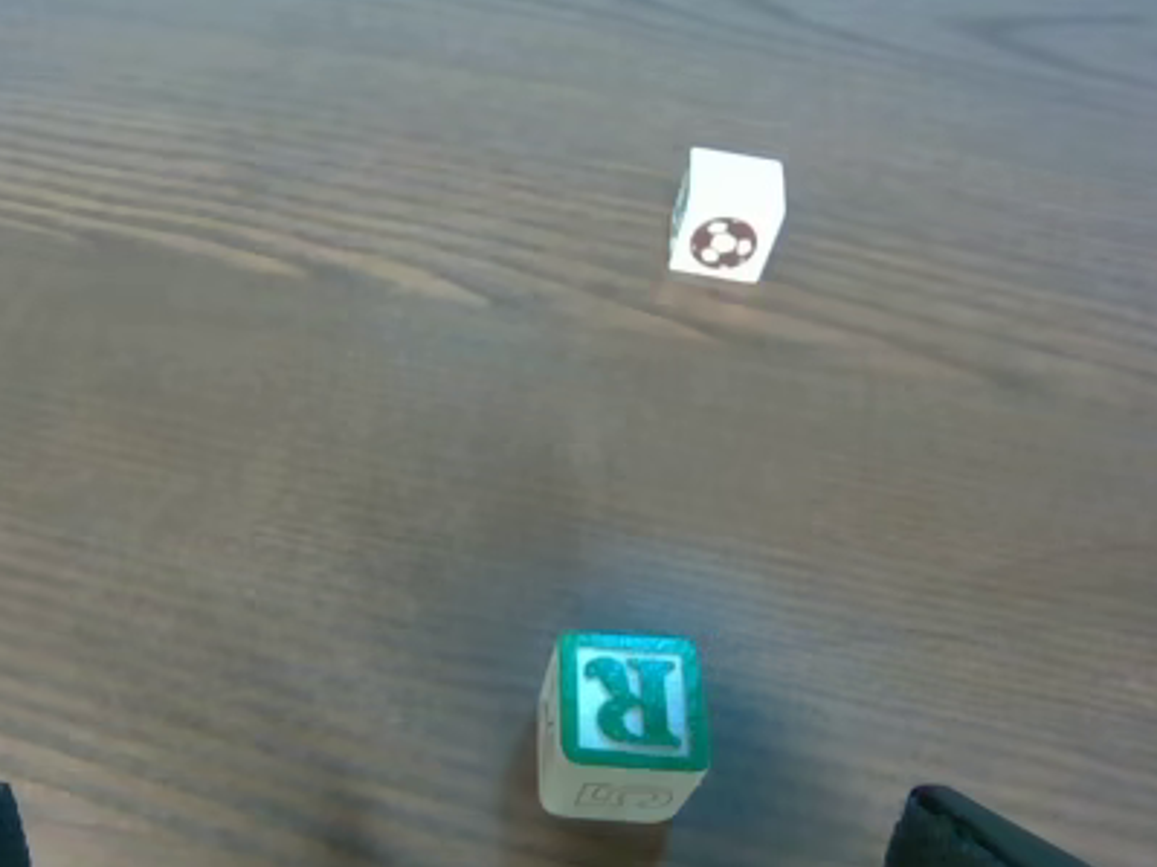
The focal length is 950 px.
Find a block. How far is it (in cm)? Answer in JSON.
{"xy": [624, 737], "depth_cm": 18.8}
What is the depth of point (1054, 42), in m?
0.44
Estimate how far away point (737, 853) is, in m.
0.20
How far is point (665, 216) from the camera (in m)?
0.34
